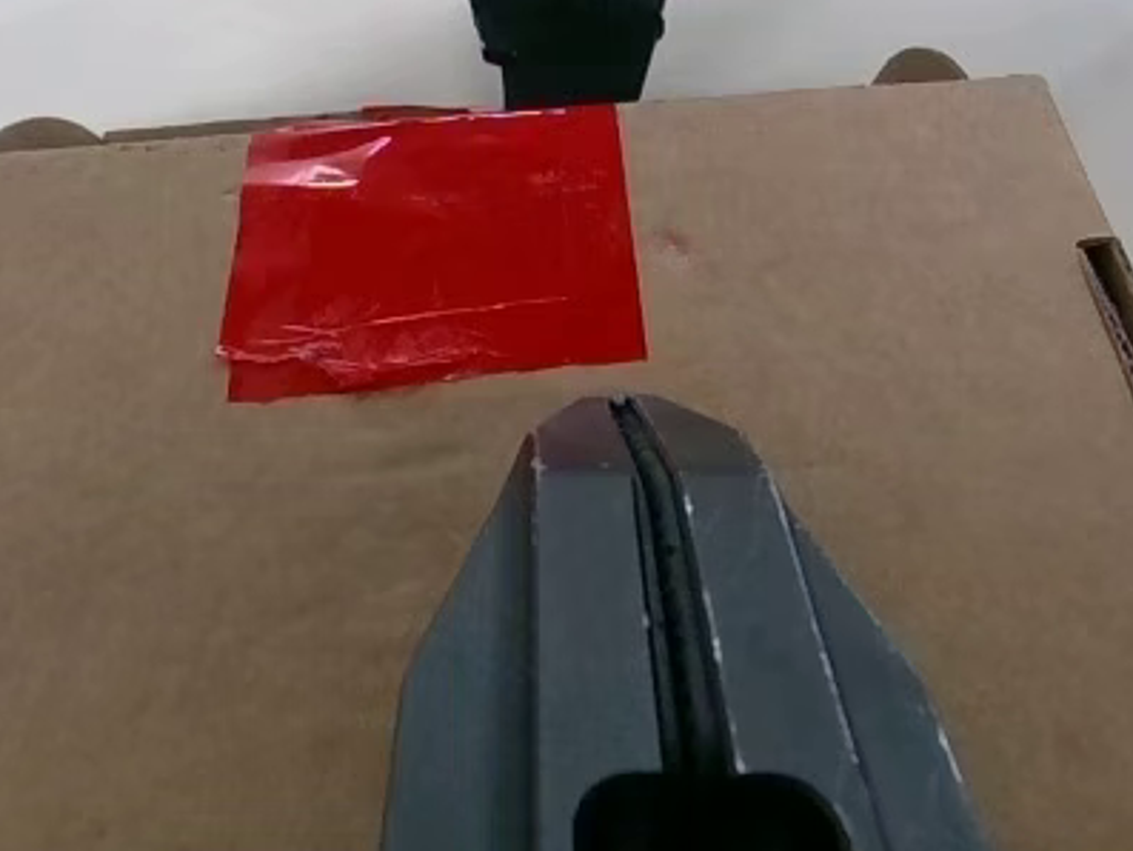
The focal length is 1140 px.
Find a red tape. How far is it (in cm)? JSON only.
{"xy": [455, 247], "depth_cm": 12.2}
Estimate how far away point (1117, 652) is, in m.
0.092
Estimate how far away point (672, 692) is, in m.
0.062
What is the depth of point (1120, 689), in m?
0.090
